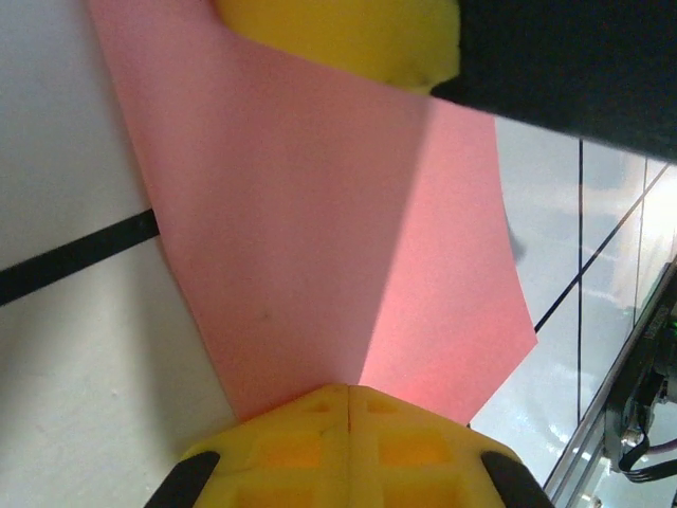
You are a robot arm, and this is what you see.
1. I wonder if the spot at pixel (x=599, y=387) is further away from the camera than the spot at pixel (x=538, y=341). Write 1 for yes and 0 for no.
1
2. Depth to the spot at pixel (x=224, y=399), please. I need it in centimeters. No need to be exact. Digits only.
8
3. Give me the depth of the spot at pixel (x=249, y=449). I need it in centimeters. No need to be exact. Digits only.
7
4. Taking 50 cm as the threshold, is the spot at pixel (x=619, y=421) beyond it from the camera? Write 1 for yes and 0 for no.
0
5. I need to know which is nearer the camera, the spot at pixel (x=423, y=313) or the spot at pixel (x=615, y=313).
spot at pixel (x=423, y=313)
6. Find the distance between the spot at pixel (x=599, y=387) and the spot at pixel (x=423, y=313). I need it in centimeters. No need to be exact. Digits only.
21
